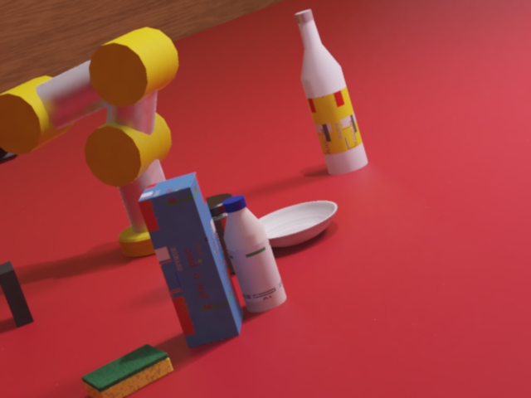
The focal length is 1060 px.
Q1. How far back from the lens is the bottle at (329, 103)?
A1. 192 cm

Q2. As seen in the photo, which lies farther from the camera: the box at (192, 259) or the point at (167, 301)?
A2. the point at (167, 301)

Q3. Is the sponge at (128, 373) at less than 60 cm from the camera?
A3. no

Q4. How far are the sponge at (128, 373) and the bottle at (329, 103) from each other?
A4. 81 cm

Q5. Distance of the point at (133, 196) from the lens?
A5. 183 cm

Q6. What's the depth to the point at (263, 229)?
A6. 140 cm

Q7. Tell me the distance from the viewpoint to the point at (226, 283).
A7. 136 cm

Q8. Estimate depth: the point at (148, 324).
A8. 149 cm

